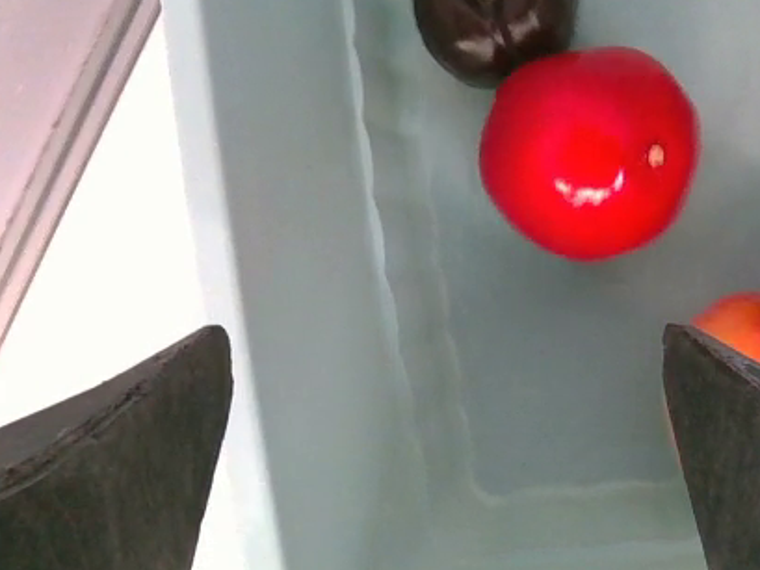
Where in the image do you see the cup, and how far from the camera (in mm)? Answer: I can't see the cup here.
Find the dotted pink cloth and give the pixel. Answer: I don't see the dotted pink cloth anywhere in the frame.
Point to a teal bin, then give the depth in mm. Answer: (285, 272), 206 mm
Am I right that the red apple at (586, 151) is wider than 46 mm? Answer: yes
